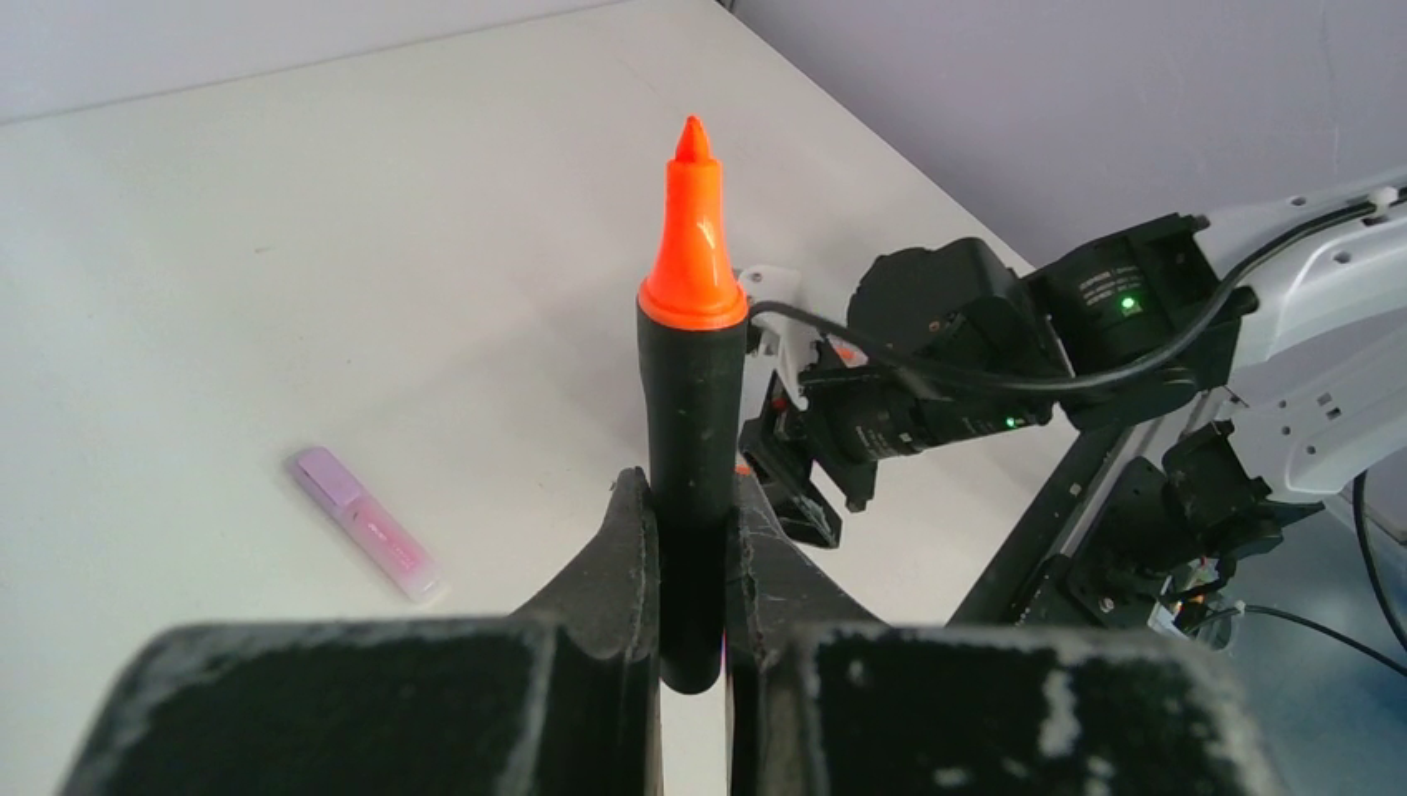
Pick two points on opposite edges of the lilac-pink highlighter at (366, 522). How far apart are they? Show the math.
Physical span ≈ 11.7 cm
Edge pixels: (299, 453), (433, 591)
Apparent span = √((433 - 299)² + (591 - 453)²) = 192 px
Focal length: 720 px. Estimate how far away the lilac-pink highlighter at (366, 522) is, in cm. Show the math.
Depth = focal length × physical span / apparent span = 720 × 11.7 / 192 = 43.9 cm
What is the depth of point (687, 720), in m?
0.094
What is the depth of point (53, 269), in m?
0.452
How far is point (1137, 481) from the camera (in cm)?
61.3
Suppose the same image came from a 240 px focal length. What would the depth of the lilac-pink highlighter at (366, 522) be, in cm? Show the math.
Depth = focal length × physical span / apparent span = 240 × 11.7 / 192 = 14.6 cm
